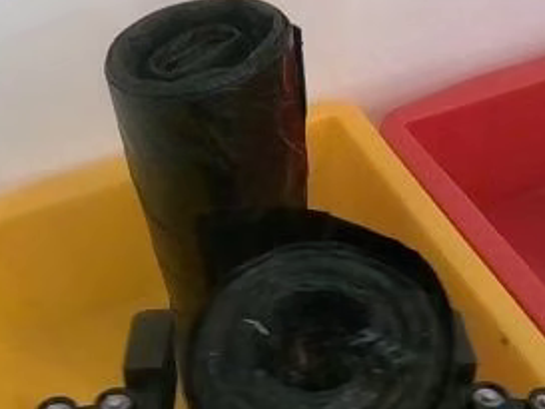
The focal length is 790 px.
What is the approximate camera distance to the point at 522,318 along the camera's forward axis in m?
0.240

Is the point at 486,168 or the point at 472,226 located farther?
the point at 486,168

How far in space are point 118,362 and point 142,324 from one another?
156 mm

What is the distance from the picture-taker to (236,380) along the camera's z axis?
0.137 meters

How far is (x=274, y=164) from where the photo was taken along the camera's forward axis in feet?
0.671

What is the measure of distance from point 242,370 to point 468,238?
0.156 meters

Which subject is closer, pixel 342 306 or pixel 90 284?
pixel 342 306

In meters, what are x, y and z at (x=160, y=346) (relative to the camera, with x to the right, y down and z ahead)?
(-0.023, 0.030, 0.162)

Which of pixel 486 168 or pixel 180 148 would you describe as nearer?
pixel 180 148

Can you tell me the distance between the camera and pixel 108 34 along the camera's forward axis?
28.0 centimetres

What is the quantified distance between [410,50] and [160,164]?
0.544 feet

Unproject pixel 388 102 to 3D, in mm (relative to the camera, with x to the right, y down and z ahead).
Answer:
(50, -43, 344)

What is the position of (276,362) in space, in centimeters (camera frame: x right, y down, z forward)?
(0.1, 2.8, 14.0)

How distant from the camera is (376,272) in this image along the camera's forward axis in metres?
0.150

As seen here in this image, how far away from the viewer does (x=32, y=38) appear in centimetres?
27.1

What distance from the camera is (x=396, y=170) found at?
0.302 metres

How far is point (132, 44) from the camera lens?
201mm

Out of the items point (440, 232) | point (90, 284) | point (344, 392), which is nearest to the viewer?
point (344, 392)

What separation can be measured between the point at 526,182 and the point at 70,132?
21.4cm

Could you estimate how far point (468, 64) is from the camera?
0.347 m

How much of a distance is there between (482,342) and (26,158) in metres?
0.180

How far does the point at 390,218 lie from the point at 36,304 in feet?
0.491

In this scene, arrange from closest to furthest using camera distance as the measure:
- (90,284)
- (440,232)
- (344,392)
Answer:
(344,392)
(440,232)
(90,284)
